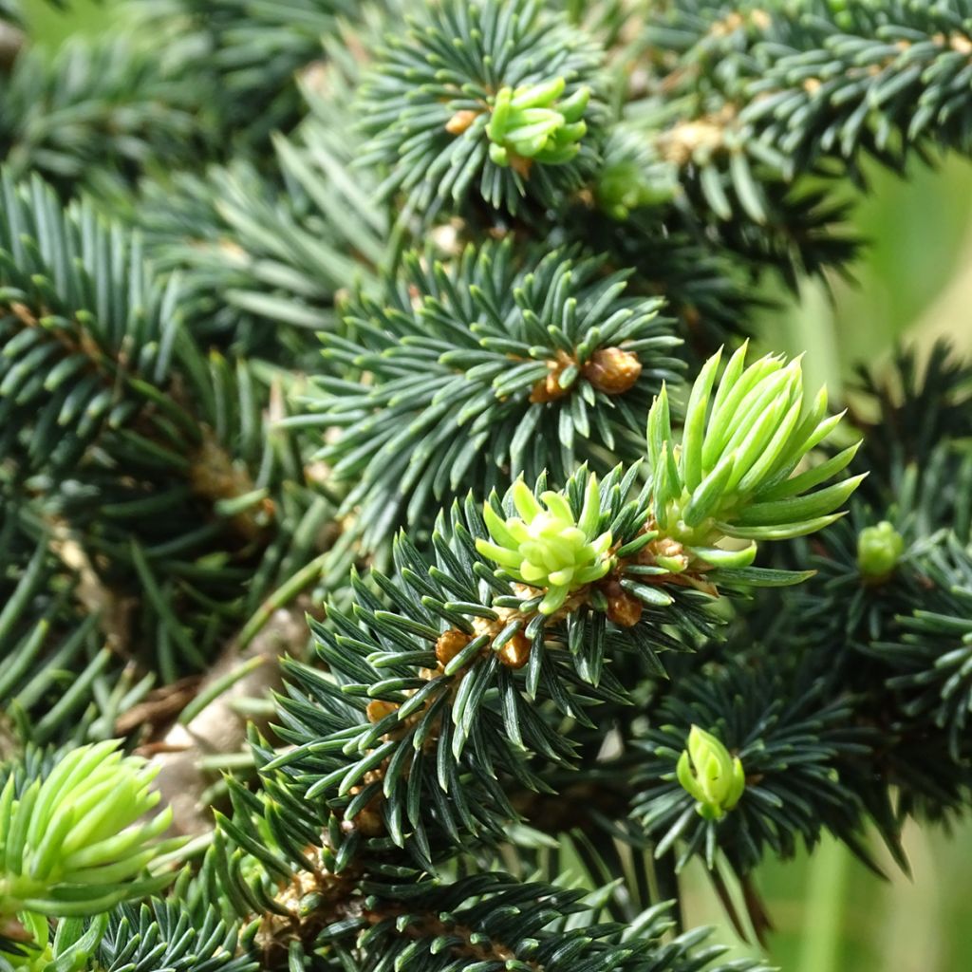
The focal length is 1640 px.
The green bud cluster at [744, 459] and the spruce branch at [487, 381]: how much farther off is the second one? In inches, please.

1.0 inches

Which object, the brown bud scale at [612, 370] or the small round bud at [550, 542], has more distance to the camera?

The brown bud scale

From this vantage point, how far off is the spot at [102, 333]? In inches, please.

6.3 inches

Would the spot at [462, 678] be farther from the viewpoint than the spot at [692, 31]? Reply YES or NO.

NO

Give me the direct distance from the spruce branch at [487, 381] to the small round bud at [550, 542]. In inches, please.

1.2 inches

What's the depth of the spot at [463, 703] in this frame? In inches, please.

4.7 inches

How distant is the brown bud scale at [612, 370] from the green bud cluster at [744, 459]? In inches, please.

0.9 inches

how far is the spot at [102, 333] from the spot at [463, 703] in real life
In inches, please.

2.4 inches

